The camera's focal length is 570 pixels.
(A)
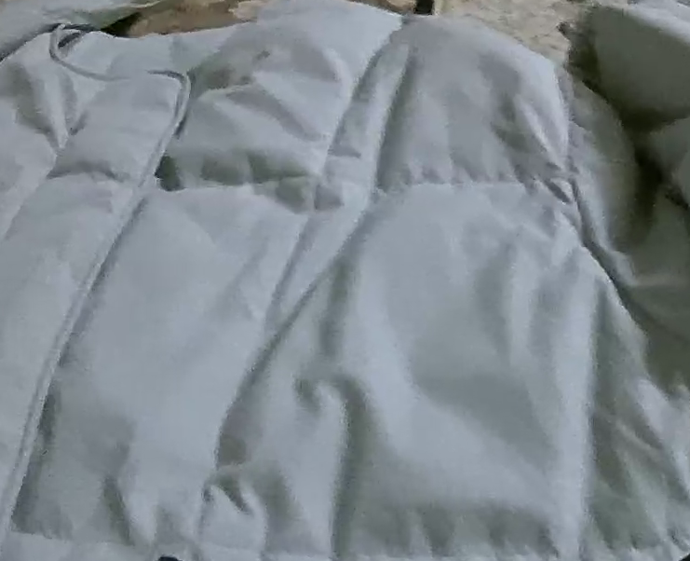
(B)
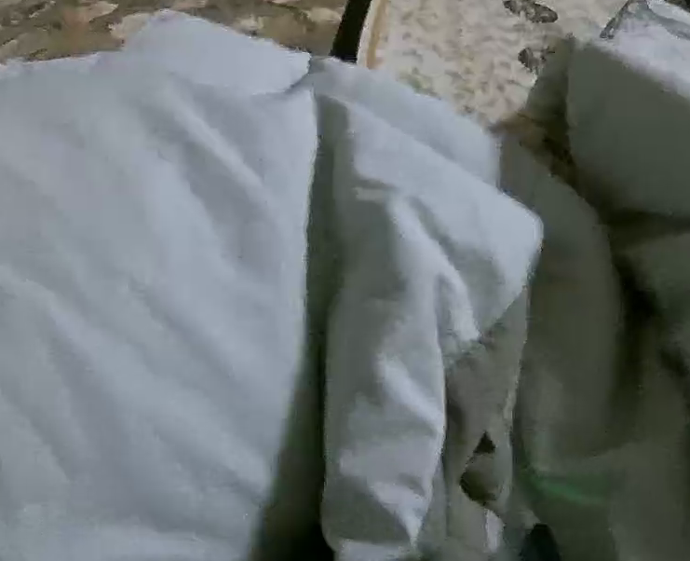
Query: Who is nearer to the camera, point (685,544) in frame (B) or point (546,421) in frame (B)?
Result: point (685,544) in frame (B)
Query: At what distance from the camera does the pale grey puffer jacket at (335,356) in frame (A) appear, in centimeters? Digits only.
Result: 17
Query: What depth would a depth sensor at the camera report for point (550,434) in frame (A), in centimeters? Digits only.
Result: 15
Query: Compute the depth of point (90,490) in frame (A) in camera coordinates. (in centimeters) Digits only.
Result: 14
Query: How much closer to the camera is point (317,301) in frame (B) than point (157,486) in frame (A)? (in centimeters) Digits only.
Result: 2
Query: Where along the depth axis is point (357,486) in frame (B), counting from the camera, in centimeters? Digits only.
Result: 9
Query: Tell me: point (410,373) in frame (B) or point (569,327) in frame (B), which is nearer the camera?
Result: point (410,373) in frame (B)
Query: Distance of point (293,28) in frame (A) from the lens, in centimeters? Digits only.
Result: 29
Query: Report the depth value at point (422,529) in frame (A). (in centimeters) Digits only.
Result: 14
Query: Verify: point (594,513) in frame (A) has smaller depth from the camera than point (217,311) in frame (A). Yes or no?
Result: Yes
